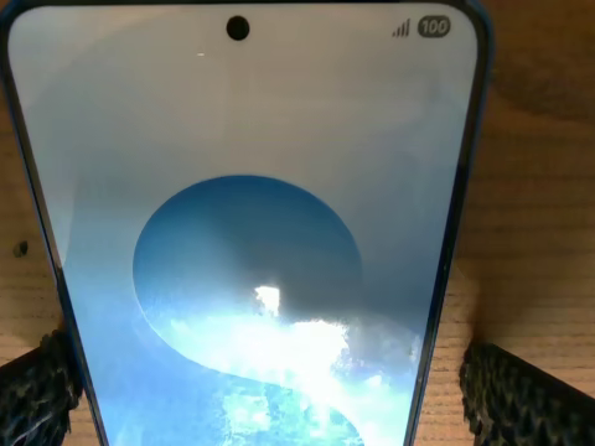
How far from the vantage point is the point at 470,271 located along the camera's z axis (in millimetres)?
87

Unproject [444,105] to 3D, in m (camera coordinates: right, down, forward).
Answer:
(0.025, -0.020, 0.069)

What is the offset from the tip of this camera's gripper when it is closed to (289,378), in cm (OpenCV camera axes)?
(0.5, 0.0, -0.8)

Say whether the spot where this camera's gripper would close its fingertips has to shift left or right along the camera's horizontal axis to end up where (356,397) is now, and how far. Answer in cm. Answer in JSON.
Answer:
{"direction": "right", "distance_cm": 2.0}

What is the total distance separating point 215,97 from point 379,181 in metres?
0.032

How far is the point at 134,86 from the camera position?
6.4 cm

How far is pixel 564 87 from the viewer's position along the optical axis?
0.072 metres

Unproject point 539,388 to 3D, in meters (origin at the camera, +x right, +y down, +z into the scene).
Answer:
(0.043, 0.030, 0.075)

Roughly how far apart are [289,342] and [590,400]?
0.174 ft

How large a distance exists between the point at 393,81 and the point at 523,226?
0.042 metres

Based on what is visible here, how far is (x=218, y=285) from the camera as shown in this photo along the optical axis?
7.8 cm

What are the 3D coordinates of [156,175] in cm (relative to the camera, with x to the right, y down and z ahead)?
(-2.5, -0.8, 7.0)

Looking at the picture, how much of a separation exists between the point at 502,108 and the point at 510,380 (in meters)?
0.053

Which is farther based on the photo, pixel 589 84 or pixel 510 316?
pixel 510 316

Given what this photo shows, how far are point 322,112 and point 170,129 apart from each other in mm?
26

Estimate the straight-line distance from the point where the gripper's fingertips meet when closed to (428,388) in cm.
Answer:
4.0

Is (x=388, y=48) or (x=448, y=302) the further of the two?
(x=448, y=302)

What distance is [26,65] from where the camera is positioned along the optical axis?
6.3 cm

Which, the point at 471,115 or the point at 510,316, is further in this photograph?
the point at 510,316

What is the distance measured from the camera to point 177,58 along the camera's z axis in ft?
0.207

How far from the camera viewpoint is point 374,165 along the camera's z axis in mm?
72

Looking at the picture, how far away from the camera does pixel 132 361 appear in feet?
0.278

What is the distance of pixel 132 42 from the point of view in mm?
62
